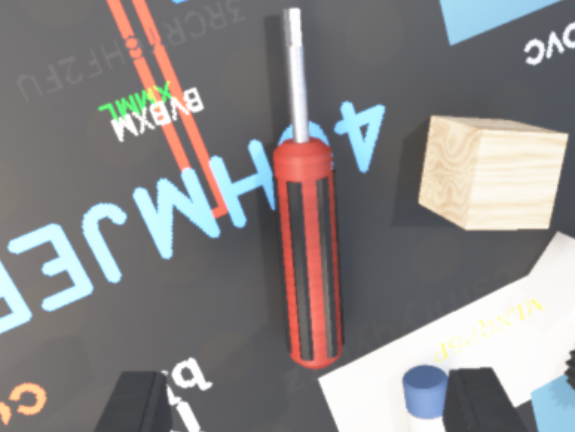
Estimate how far from the lens the block @ x=491, y=172 is.
Close to 7.0 inches.
Tell me the distance between the spot at pixel x=82, y=383 and the screwdriver @ x=306, y=224.
Roughly 3.4 inches.
Quick one: depth of the spot at pixel x=447, y=168?
7.4 inches.
